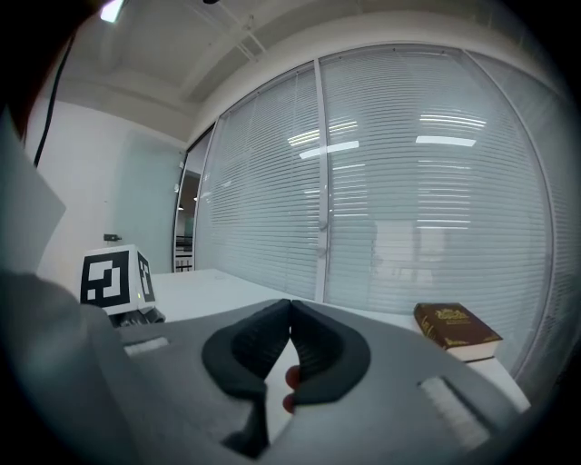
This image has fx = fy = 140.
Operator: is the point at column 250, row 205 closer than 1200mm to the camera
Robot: Yes.
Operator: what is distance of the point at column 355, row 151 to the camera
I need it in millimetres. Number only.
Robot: 463
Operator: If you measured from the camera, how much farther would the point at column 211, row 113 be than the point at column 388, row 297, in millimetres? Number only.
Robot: 903
